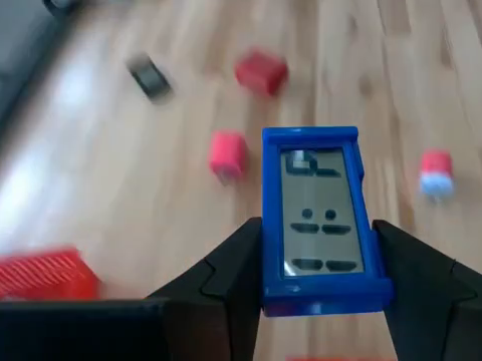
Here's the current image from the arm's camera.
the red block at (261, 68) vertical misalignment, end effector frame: Up 0.051 m
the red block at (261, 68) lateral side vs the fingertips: Left
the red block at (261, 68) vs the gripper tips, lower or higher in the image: Higher
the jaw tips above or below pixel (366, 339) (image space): Above
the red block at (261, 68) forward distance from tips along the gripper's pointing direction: 0.345 m
